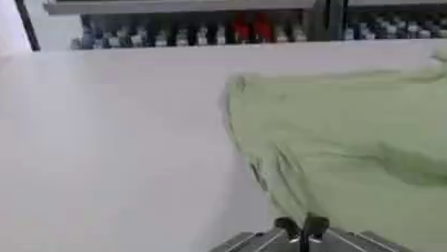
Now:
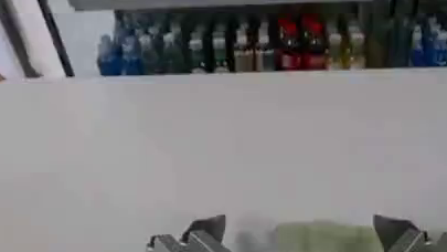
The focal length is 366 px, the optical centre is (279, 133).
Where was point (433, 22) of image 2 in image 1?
[363, 26]
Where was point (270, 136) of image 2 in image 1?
[229, 77]
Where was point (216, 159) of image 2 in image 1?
[195, 88]
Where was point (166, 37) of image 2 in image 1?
[133, 38]
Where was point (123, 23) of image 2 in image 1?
[90, 29]
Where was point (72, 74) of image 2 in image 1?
hidden
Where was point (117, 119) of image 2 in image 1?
[123, 71]
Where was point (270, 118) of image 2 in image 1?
[229, 68]
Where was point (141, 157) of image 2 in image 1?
[145, 89]
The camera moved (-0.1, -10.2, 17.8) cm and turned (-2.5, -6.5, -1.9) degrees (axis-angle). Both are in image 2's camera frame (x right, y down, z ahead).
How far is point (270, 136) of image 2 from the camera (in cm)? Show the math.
In image 1: (229, 77)
Lens distortion: small
Without the rotation = (229, 77) rotated by (2.5, 6.5, 1.9) degrees = (273, 60)
Parallax in y = 60 - 136 = -76 px
Pixels from centre = 60 - 133 = -73 px
Depth = (focal length · move down - pixels from centre · move ahead) / parallax = (366 · (-10.2) - (-73) · 17.8) / (-76) = (-3733.2 - (-1299.4)) / (-76) = -2433.8 / (-76) = 32.0 cm
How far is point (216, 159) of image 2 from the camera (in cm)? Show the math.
In image 1: (195, 88)
Lens distortion: small
Without the rotation = (195, 88) rotated by (2.5, 6.5, 1.9) degrees = (239, 71)
Parallax in y = 71 - 159 = -88 px
Pixels from centre = 71 - 133 = -62 px
Depth = (focal length · move down - pixels from centre · move ahead) / parallax = (366 · (-10.2) - (-62) · 17.8) / (-88) = (-3733.2 - (-1103.6)) / (-88) = -2629.6 / (-88) = 29.9 cm
